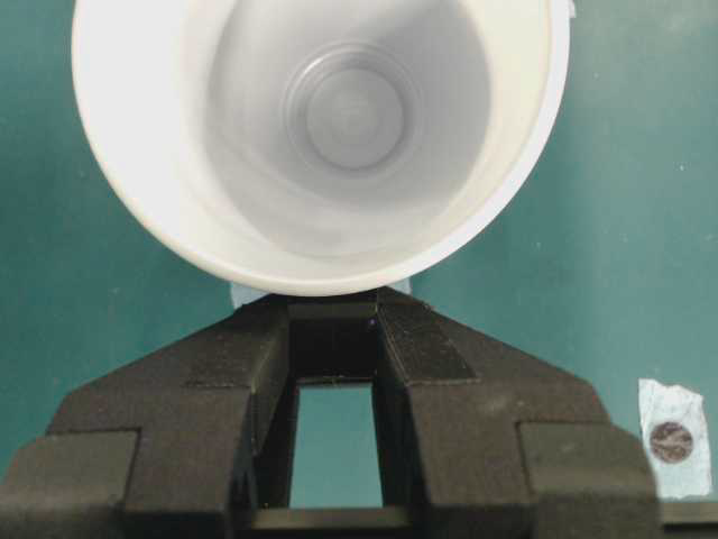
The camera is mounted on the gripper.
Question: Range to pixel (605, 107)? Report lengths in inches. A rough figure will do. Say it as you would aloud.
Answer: Eight inches

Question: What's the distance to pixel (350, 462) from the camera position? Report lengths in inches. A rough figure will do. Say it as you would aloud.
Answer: Eight inches

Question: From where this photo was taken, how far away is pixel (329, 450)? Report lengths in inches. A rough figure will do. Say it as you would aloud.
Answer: Eight inches

